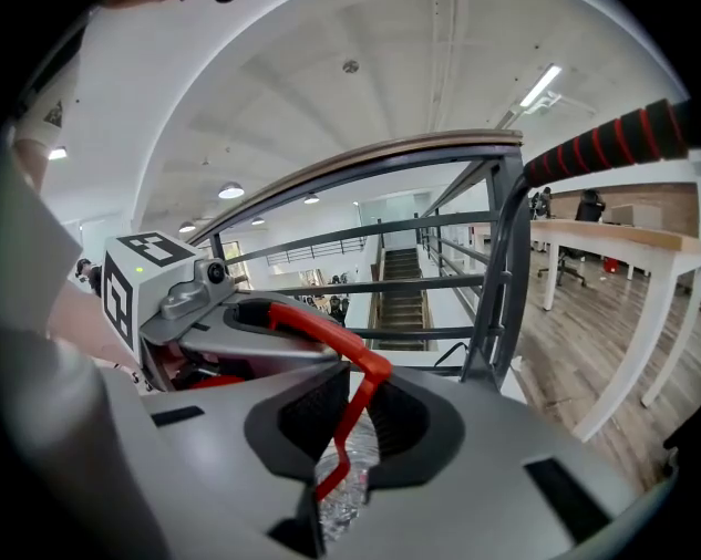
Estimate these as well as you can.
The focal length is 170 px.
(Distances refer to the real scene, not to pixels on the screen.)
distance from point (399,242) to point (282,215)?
about 18.4 feet
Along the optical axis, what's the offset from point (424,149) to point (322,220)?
about 23.1 feet
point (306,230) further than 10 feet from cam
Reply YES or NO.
YES
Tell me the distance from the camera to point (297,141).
about 12.0 feet
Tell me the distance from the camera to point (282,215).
about 24.7 feet
